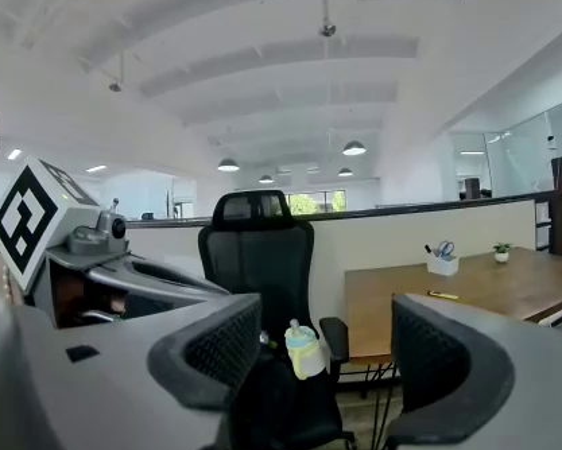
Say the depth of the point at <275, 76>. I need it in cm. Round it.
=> Maybe 325 cm.
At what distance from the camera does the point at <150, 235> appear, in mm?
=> I'd estimate 1195 mm.
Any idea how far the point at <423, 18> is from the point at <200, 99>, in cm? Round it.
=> That's roughly 445 cm.
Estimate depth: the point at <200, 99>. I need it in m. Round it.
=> About 3.89 m from the camera.
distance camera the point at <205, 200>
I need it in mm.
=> Looks like 5988 mm.
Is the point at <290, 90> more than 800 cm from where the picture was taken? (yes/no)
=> no
